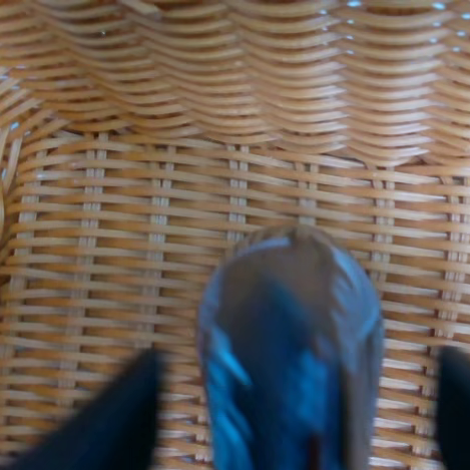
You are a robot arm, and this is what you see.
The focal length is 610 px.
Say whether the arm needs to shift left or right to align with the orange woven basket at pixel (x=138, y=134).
From what I can see, left.
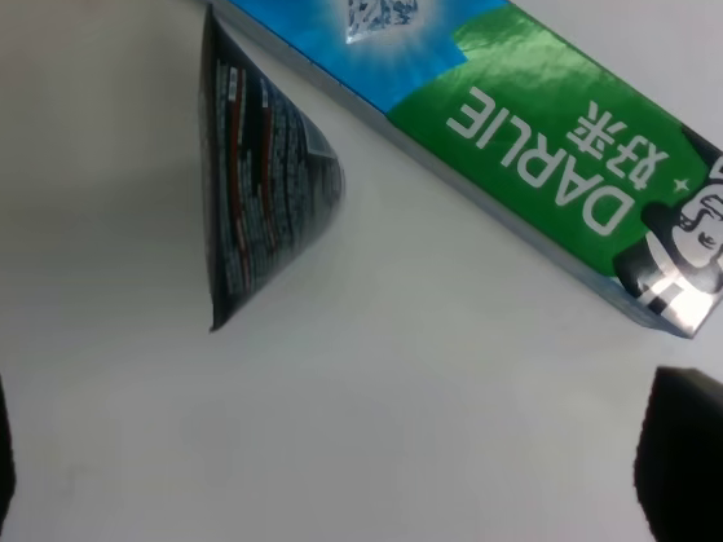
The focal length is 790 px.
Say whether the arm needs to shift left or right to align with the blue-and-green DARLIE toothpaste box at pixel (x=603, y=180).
From what I can see, right.
